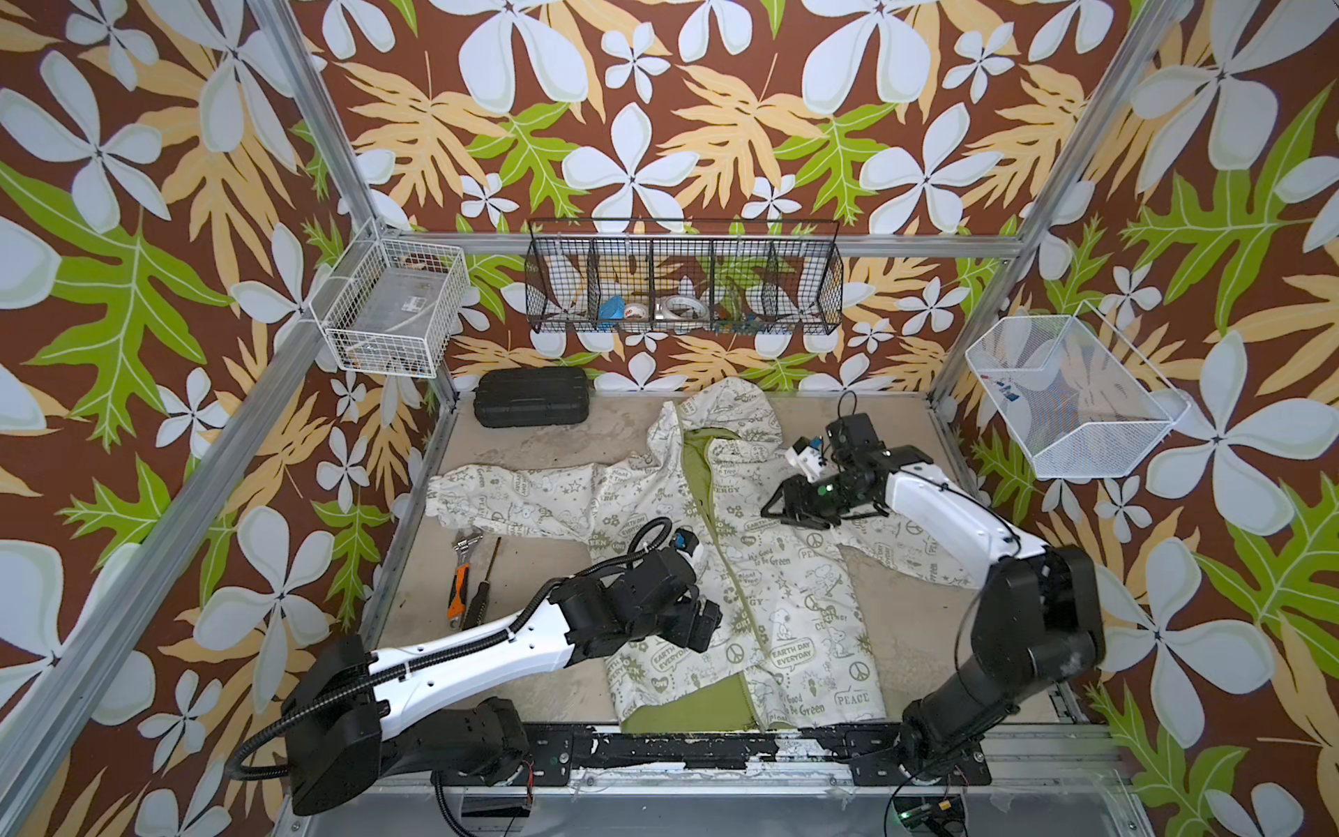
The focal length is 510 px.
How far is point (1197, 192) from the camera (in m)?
0.65
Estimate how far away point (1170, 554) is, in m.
0.67
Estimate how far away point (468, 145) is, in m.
0.83
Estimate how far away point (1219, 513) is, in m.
0.61
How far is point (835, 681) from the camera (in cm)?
82.1
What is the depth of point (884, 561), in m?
0.95
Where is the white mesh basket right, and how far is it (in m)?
(1081, 402), 0.830 m
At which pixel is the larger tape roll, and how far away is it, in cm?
(683, 307), 100.2 cm
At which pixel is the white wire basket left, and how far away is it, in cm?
(396, 308), 87.3 cm
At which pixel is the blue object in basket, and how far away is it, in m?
(615, 308), 0.944 m
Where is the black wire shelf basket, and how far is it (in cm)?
(610, 275), 97.7 cm
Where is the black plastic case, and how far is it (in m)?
(504, 397), 1.161 m
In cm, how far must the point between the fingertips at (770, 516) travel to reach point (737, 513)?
15.6
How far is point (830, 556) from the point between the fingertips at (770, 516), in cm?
17.3
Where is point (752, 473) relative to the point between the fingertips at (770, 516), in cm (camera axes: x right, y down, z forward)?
0.3, -6.2, 19.9
